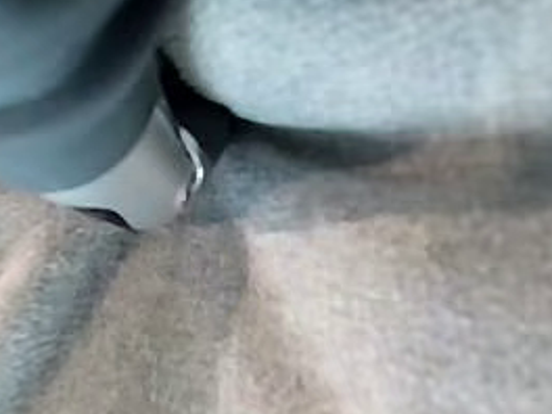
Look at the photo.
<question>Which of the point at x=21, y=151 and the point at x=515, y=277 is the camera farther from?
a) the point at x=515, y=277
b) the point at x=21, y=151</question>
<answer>a</answer>
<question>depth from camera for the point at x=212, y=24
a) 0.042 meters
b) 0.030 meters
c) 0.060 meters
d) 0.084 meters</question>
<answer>d</answer>
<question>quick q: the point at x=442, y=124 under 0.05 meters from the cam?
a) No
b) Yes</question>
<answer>a</answer>
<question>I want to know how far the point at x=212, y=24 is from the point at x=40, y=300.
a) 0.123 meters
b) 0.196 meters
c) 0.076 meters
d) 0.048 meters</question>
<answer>d</answer>
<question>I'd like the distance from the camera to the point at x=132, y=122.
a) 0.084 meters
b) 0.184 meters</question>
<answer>a</answer>
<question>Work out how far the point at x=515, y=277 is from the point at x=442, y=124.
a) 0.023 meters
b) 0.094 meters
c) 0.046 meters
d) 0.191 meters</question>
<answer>a</answer>
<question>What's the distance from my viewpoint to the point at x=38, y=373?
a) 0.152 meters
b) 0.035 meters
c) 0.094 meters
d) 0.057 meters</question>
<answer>c</answer>
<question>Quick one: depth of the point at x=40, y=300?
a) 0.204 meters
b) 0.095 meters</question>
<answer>b</answer>
